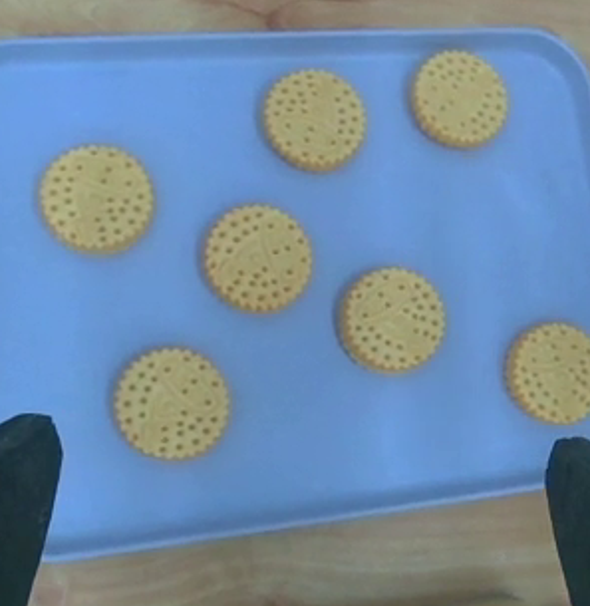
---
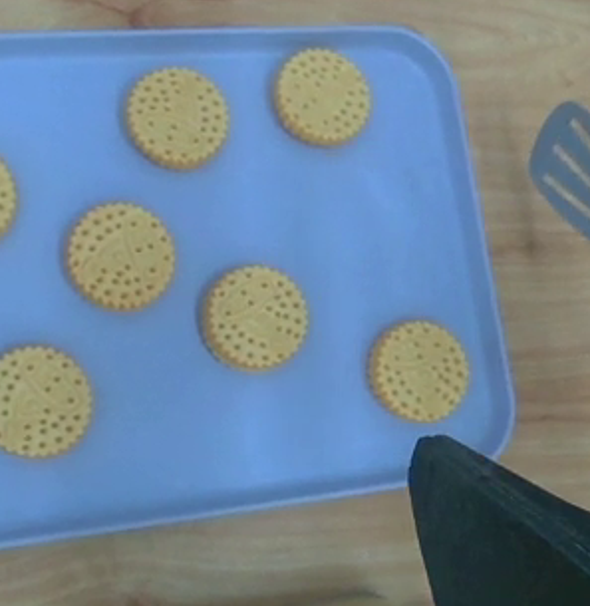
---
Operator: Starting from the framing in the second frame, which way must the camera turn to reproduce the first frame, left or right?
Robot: Left
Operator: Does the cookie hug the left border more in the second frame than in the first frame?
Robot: Yes
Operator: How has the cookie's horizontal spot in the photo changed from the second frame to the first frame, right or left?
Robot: Right
